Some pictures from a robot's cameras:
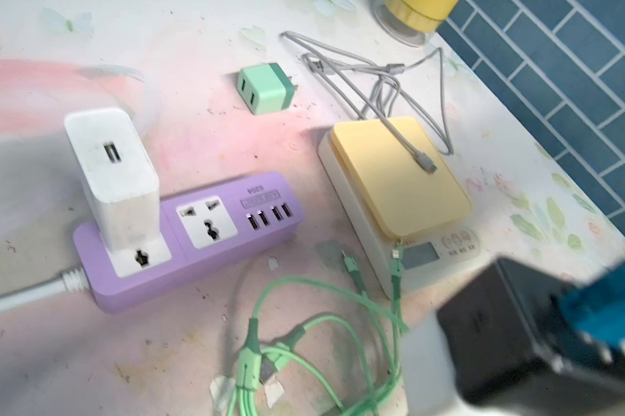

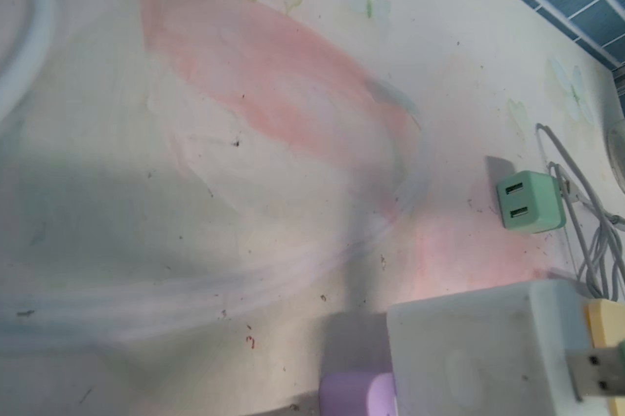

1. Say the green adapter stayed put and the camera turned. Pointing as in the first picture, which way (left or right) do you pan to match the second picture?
left
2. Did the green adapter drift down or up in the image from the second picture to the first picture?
up
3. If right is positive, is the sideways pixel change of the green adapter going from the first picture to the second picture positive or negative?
positive
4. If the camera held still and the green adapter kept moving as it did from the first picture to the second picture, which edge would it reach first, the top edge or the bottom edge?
the bottom edge
